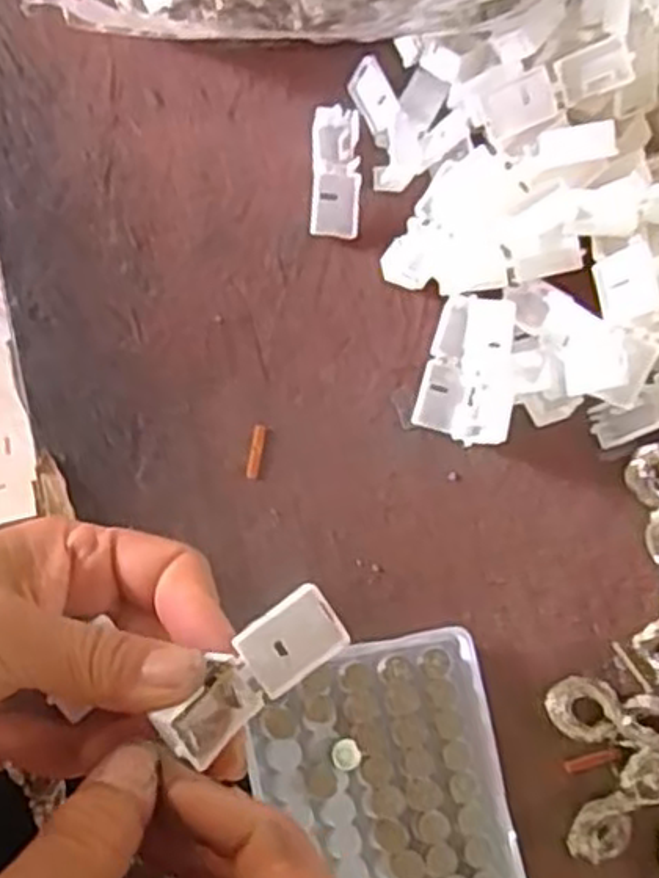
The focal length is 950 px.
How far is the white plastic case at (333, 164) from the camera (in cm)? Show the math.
Opposite edges: (338, 103), (335, 239)
Physical span ≈ 5.8 cm
Span in the image = √((338 − 335)² + (239 − 103)²) = 136 px
Depth = focal length × physical span / span in the image = 950 × 5.8 / 136 = 40.5 cm
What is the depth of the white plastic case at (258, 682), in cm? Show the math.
Opposite edges: (165, 745), (329, 603)
Physical span ≈ 5.8 cm
Span in the image = √((329 − 165)² + (745 − 603)²) = 217 px
Depth = focal length × physical span / span in the image = 950 × 5.8 / 217 = 25.4 cm
